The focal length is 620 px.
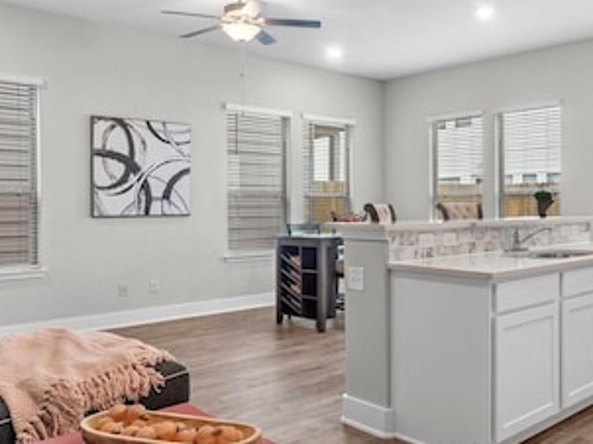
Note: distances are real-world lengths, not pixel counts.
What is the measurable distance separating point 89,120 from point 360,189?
353 centimetres

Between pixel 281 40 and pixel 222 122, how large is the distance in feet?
3.72

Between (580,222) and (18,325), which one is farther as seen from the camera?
(18,325)

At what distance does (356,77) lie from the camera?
818 cm

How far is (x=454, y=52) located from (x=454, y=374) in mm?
4926

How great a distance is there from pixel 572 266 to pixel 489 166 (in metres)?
4.30

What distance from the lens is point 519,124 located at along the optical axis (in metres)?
6.85

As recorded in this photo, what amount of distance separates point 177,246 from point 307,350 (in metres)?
2.22

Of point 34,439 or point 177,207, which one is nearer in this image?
point 34,439

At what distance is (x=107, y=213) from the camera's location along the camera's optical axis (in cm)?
624

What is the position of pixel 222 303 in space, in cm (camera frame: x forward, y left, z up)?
(703, 75, -88)

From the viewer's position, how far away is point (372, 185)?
8410mm

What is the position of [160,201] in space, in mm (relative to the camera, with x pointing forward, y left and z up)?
(6541, 1321, 220)

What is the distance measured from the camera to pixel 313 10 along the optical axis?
5516mm

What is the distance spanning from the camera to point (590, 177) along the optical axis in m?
6.07

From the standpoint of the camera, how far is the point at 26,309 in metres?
5.87

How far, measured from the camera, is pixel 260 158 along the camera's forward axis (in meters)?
7.30

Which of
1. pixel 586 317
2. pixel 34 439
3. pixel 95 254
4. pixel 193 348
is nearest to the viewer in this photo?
pixel 34 439

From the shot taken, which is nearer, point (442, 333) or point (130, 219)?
point (442, 333)

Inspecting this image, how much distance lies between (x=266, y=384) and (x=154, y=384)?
4.82ft

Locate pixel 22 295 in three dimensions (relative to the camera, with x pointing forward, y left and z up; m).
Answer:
(5.85, 2.31, -0.63)

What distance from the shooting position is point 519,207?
698 cm

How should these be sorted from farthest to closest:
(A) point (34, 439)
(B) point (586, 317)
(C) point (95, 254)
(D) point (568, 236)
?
(C) point (95, 254)
(D) point (568, 236)
(B) point (586, 317)
(A) point (34, 439)
